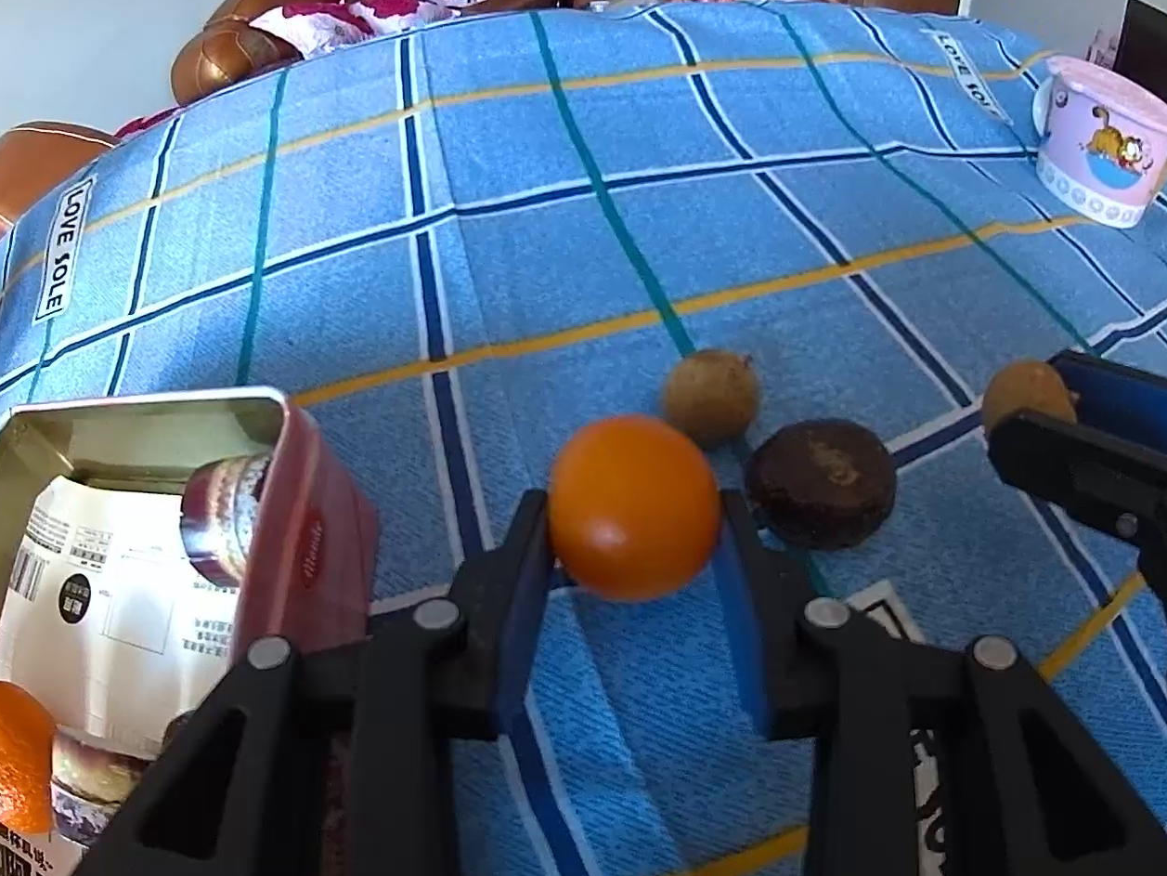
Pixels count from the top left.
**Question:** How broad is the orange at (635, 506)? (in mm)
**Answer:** Roughly 33 millimetres.

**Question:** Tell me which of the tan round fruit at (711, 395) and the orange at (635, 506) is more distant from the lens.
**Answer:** I think the tan round fruit.

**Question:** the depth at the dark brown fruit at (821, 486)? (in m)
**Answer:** The dark brown fruit at (821, 486) sits about 0.123 metres away.

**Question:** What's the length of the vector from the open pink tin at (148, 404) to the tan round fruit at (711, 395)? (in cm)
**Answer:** About 15.1 centimetres, straight-line.

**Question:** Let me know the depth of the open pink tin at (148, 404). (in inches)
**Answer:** 4.3 inches.

